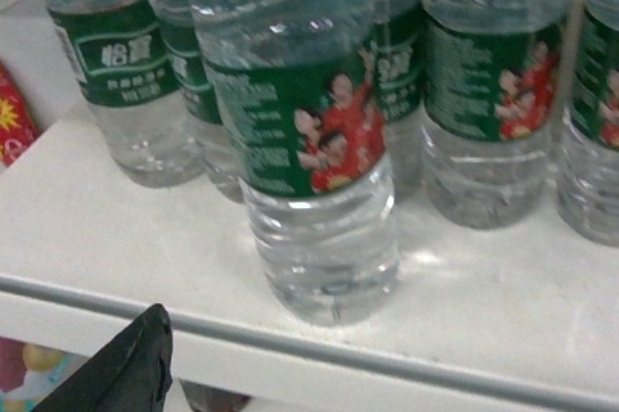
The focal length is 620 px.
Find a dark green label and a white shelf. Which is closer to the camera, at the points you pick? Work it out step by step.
Dark green label: at (307, 92), depth: about 19.7 cm
White shelf: at (550, 307), depth: about 28.2 cm
Depths: 19.7 < 28.2
Closer: dark green label
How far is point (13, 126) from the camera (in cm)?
75.6
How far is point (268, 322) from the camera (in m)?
0.29
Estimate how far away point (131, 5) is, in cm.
29.6
